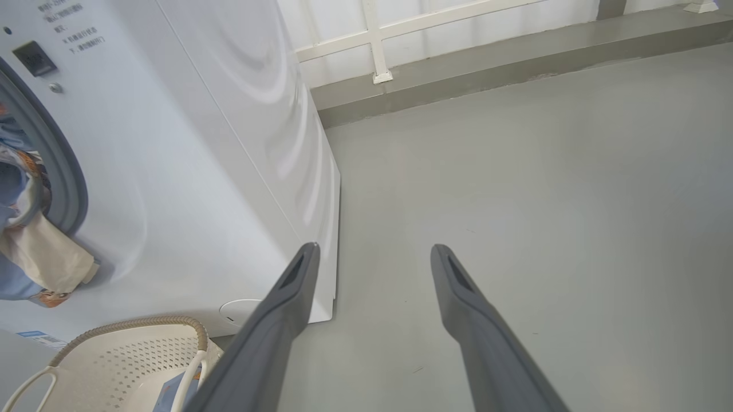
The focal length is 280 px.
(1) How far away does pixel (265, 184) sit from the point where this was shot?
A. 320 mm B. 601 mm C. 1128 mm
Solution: A
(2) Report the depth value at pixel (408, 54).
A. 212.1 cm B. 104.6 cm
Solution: B
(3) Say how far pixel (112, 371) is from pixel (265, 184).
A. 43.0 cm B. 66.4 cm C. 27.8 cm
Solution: A
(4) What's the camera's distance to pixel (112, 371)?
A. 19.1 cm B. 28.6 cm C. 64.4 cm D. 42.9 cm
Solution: D
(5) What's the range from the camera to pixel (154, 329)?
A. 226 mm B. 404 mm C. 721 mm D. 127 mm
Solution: B
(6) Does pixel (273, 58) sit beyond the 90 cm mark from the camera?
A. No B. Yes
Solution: A
